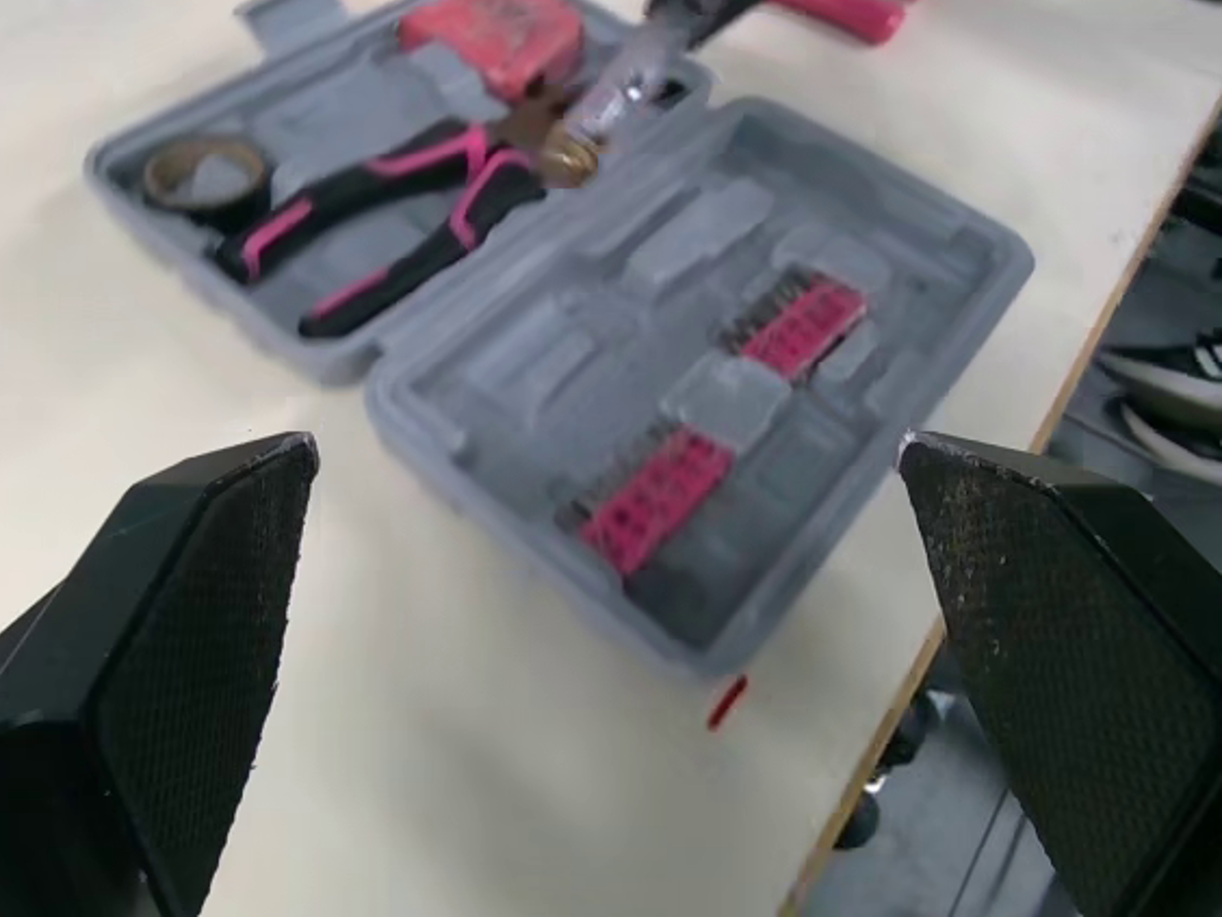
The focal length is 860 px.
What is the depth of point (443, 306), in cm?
25.1
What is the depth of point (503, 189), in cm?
28.6
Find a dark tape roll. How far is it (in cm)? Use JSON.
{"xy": [170, 170], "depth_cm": 28.5}
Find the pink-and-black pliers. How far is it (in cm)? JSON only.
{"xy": [488, 157], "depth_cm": 30.2}
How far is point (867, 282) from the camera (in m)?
0.27
